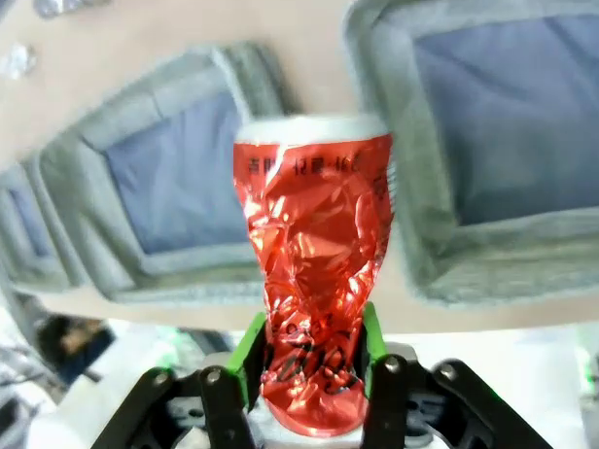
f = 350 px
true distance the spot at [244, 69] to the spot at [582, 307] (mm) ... 380
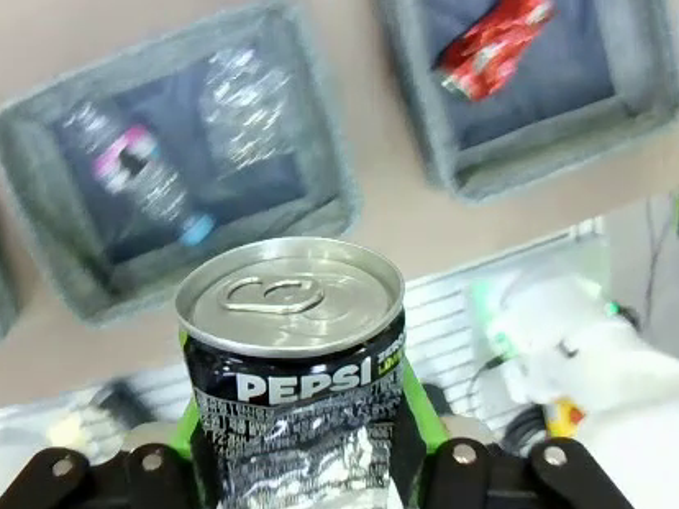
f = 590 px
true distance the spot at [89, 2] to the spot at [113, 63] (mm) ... 88
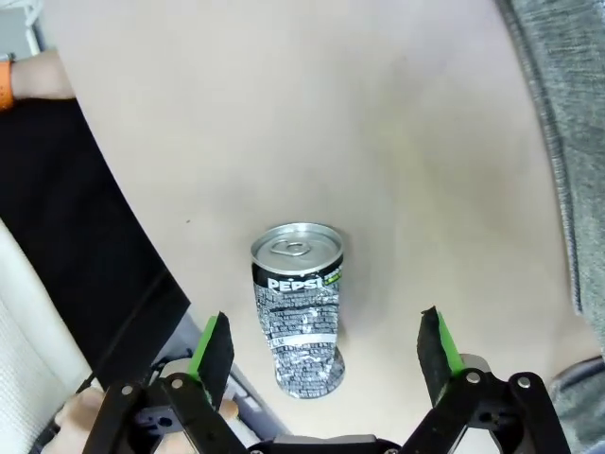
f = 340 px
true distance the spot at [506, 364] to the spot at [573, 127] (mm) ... 179
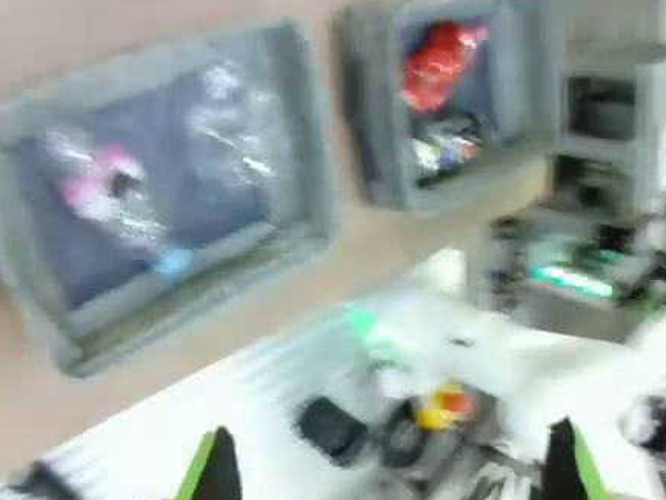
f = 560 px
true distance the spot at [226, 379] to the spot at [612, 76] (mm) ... 1448
